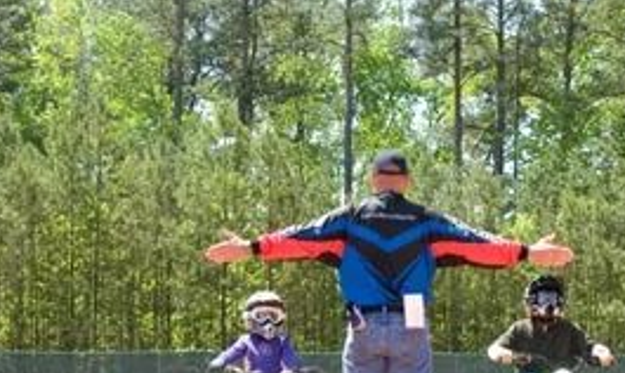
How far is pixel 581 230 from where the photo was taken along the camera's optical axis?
54940 mm

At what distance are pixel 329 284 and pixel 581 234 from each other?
9318 millimetres

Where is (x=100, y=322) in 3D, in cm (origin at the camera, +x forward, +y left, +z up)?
(5783, 789, -507)

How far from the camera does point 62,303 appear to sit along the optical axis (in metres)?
57.7

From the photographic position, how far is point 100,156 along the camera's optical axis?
58.4 metres

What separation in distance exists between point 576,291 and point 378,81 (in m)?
19.0

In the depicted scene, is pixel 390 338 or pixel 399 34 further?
pixel 399 34

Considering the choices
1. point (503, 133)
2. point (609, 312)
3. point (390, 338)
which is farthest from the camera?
point (503, 133)

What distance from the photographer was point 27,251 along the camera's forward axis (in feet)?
188

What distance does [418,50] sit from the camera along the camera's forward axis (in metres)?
61.3

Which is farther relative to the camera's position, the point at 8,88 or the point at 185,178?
the point at 8,88

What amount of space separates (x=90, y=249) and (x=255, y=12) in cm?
1158

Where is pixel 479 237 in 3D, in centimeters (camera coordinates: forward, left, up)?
(942, -103, -31)

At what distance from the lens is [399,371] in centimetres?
904

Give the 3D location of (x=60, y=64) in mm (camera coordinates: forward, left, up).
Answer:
(69380, 11202, 5403)

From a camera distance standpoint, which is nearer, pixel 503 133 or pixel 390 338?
pixel 390 338

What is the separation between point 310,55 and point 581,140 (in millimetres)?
12010

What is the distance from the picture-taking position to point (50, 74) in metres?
69.2

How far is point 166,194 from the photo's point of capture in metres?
56.4

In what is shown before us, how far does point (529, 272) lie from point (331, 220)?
151 ft

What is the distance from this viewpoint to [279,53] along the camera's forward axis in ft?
203

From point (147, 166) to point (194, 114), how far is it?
201 inches

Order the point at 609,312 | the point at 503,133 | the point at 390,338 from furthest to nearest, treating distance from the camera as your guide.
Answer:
the point at 503,133, the point at 609,312, the point at 390,338
